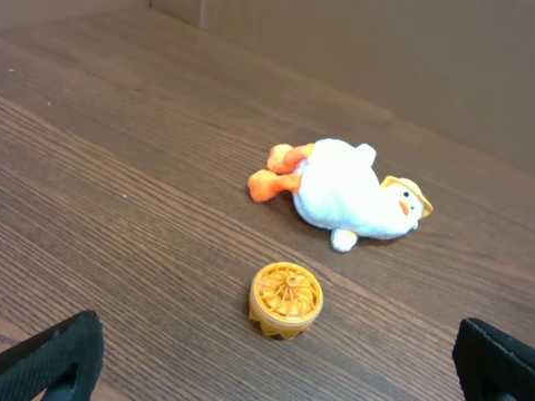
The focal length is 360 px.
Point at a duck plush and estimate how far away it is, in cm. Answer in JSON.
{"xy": [354, 206], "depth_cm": 31.0}
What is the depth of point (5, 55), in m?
0.431
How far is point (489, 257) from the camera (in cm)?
37.6
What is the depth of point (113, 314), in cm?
23.5
